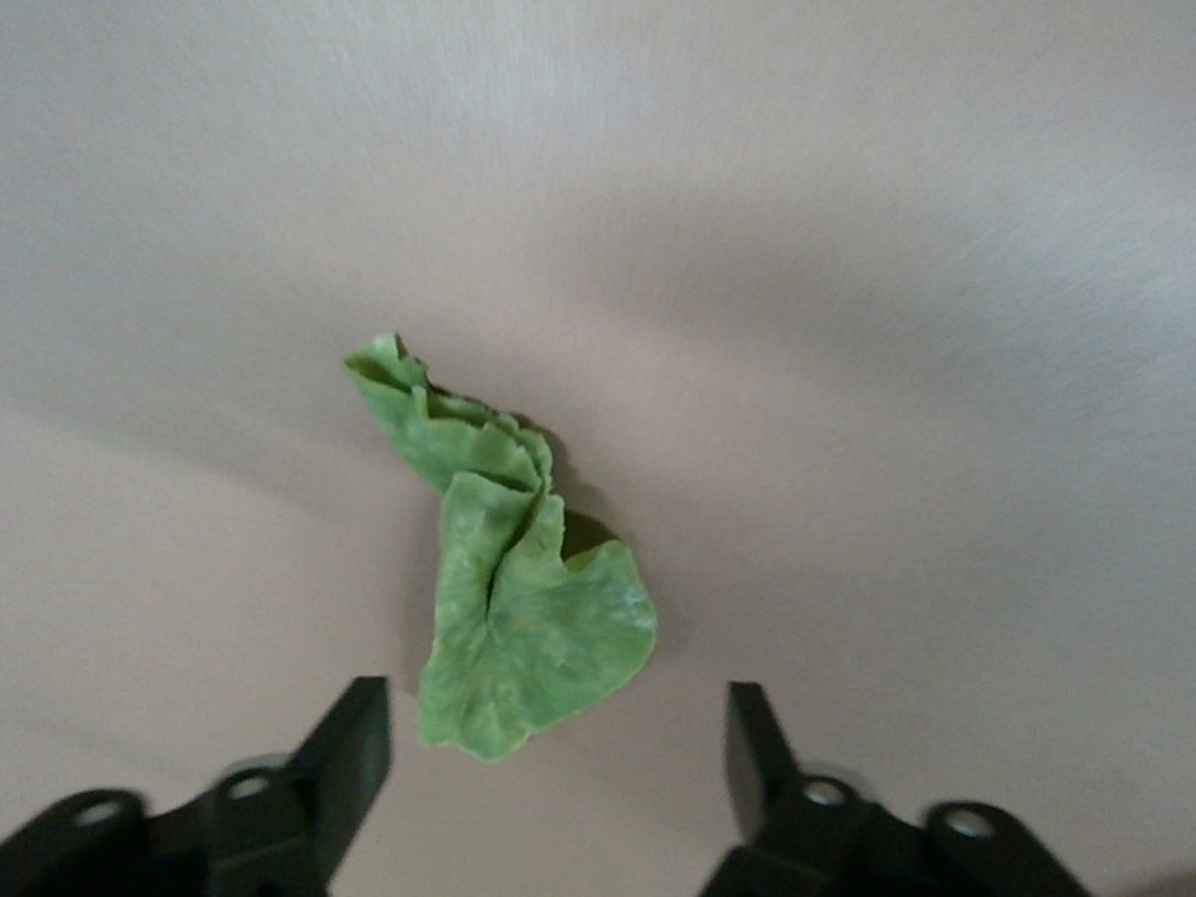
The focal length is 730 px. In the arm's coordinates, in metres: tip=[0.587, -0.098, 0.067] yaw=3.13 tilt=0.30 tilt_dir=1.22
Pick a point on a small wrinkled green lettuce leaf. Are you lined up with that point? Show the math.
Small wrinkled green lettuce leaf: at (542, 630)
Where the gripper would land: (589, 589)
Offset right in the picture ≈ -0.016 m
Offset up in the picture ≈ -0.017 m
Picture right, in the arm's axes = (cos(yaw), sin(yaw)) = (cos(3.13), sin(3.13)) = (-1.000, 0.012)
Picture up, in the arm's axes = (-sin(yaw), cos(yaw)) = (-0.012, -1.000)
Move = offset right × picture right + offset up × picture up = -0.016 × (-1.000, 0.012) + (-0.017) × (-0.012, -1.000) = (0.016, 0.017) m
New position = tip + move = (0.587, -0.098) + (0.016, 0.017) = (0.603, -0.081) m
Length of the move = √(0.016² + 0.017²) = 0.023 m
Lined up (within 0.02 m)? 0.023 ≥ 0.02, so no
